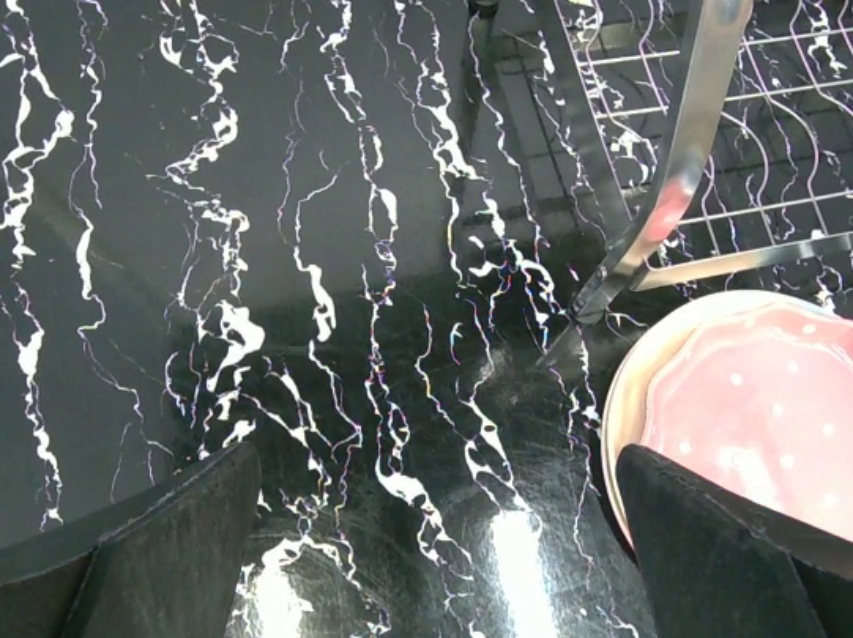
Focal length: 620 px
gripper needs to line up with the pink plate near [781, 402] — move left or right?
right
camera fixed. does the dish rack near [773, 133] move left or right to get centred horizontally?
left
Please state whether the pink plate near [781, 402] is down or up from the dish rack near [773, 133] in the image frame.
down
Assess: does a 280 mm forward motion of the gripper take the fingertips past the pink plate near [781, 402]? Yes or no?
yes
